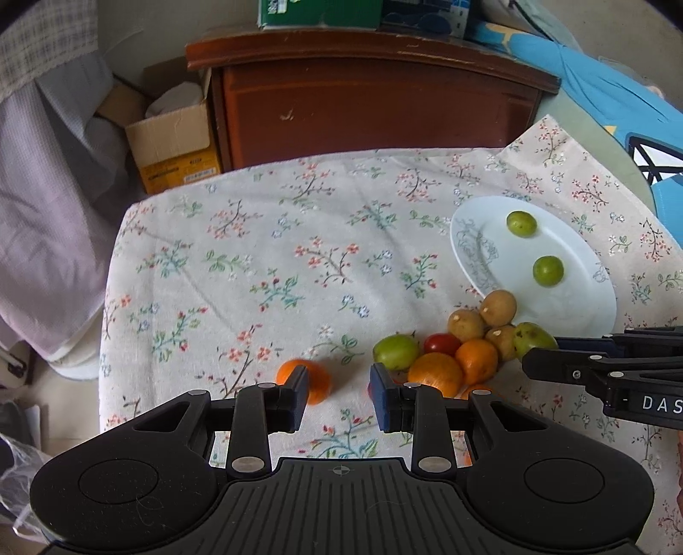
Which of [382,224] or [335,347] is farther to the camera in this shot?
[382,224]

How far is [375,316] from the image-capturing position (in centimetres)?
24.0

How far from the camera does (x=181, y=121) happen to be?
360 mm

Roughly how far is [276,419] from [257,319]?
0.14m

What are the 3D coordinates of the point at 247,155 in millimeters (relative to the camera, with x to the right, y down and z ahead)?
(-107, -157, 324)

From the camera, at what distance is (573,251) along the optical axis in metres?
0.30

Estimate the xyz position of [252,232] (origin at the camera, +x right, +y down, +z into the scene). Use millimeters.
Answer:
(-86, -59, 289)

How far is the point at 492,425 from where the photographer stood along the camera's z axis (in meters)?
0.07

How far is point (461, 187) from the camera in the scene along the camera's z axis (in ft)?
1.15

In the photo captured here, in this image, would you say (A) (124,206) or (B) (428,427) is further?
(A) (124,206)

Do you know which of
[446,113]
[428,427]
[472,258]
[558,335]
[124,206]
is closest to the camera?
[428,427]

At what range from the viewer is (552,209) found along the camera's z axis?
351 mm

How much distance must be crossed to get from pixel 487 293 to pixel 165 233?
1.000 ft

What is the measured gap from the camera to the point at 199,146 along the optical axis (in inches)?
15.76

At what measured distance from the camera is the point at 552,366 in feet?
0.49

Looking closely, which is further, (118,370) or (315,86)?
(315,86)

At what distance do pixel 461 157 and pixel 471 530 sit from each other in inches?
18.05

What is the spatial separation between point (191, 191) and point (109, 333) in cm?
18.2

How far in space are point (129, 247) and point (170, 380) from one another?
15.7 centimetres

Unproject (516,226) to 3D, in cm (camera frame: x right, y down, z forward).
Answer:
(18.4, -7.4, 29.9)

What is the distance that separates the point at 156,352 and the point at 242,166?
0.752 ft

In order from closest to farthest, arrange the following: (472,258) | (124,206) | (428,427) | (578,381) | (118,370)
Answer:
(428,427) → (578,381) → (118,370) → (472,258) → (124,206)

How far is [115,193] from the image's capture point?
382 mm
